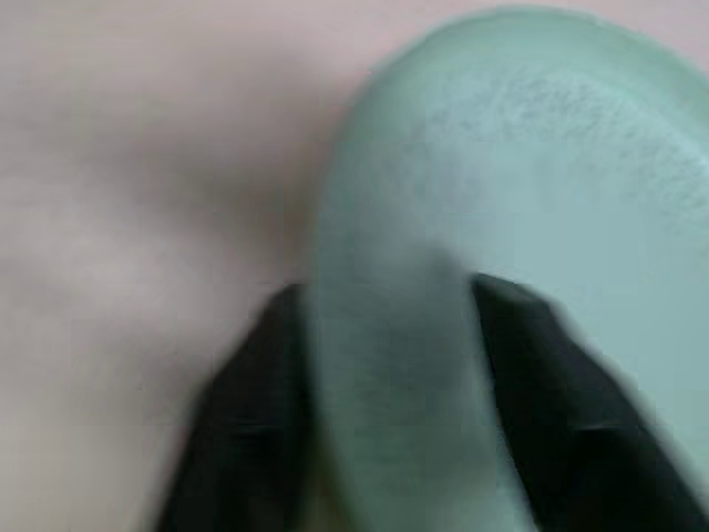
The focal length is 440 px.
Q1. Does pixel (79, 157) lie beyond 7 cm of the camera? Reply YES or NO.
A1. YES

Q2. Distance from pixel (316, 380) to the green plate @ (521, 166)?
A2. 9.2 cm

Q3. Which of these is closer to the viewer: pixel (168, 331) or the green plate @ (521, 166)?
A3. pixel (168, 331)

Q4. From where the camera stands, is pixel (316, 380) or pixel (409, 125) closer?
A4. pixel (316, 380)

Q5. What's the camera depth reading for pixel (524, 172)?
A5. 13.4 cm

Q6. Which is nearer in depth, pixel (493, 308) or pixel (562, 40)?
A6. pixel (493, 308)

